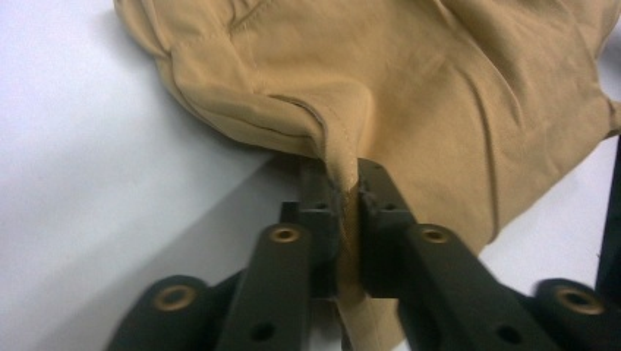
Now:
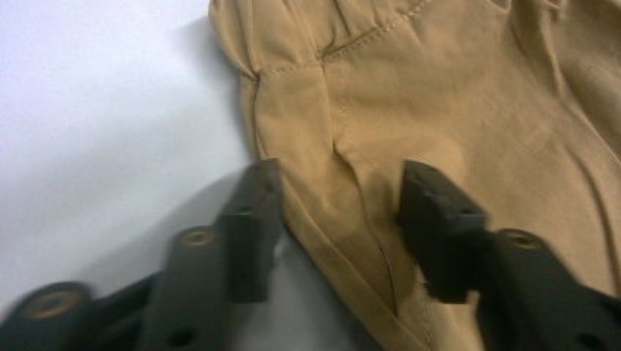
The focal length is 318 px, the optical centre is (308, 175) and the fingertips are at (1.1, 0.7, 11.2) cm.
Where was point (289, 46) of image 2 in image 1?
[191, 20]
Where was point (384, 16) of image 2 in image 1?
out of view
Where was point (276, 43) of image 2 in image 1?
[179, 21]
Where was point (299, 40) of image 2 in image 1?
[200, 14]
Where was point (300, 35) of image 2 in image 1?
[201, 10]
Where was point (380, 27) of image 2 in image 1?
out of view
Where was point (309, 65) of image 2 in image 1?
[214, 33]
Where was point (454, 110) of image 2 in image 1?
[359, 56]
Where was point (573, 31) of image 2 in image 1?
out of view
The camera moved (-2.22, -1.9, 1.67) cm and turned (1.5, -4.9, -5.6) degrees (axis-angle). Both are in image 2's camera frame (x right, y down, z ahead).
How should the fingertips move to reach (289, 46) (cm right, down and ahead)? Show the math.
Match in image 1: (191, 20)
Lens distortion: small
With the camera's turn undone = (191, 20) rotated by (-1.5, 4.9, 5.6) degrees = (237, 25)
Shift in x = 237 - 289 = -52 px
Pixels from centre = 237 - 308 = -71 px
Depth = (focal length · move right - pixels from centre · move ahead) / shift = (318 · (-2.22) - (-71) · 1.67) / (-52) = (-705.96 - (-118.57)) / (-52) = -587.39 / (-52) = 11.3 cm
Right of the camera = (x - centre x) · depth / focal length = (289 - 308) · 11.3 / 318 = -0.7 cm
Down from the camera = (y - centre y) · depth / focal length = (46 - 175) · 11.3 / 318 = -4.6 cm
Offset = (right, down, depth) - fingertips = (-0.7, -4.6, 11.3) - (1.1, 0.7, 11.2) = (-1.8, -5.3, 0.1) cm
Between the fingers? no
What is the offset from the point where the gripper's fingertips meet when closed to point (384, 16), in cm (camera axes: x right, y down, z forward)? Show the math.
Match in image 1: out of view, so can't triangulate
Depth by eye ≈ 14.3 cm
Right of the camera = (x - centre x) · depth / focal length = (384 - 308) · 14.3 / 318 = 3.4 cm
Down from the camera = (y - centre y) · depth / focal length = (16 - 175) · 14.3 / 318 = -7.2 cm
Offset = (right, down, depth) - fingertips = (3.4, -7.2, 14.3) - (1.1, 0.7, 11.2) = (2.3, -7.9, 3.1) cm
Between the fingers? no
